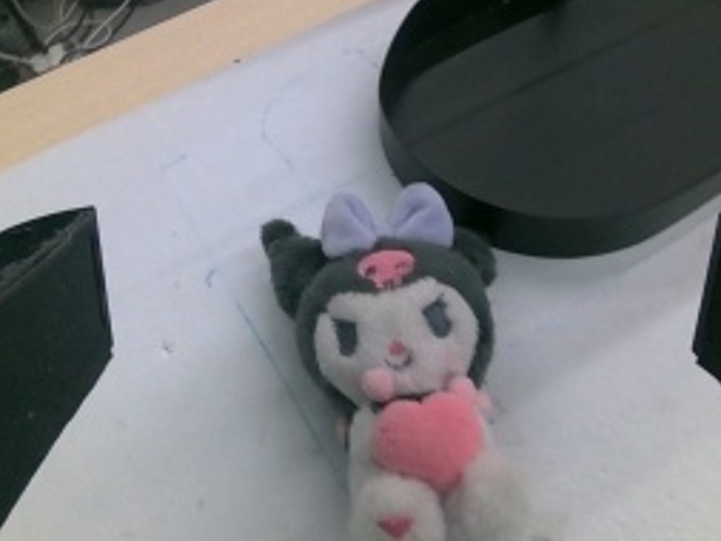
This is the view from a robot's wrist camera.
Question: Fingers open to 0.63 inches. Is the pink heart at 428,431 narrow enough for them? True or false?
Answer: false

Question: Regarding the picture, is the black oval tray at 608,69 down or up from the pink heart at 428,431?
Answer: up

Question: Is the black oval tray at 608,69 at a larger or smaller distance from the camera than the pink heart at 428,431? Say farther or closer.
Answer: farther

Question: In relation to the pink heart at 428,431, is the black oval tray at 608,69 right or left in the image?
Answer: right

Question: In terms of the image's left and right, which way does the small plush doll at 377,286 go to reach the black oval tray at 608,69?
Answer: right

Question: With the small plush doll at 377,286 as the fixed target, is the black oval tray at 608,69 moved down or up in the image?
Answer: down

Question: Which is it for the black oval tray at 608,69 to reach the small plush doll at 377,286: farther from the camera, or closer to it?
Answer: closer

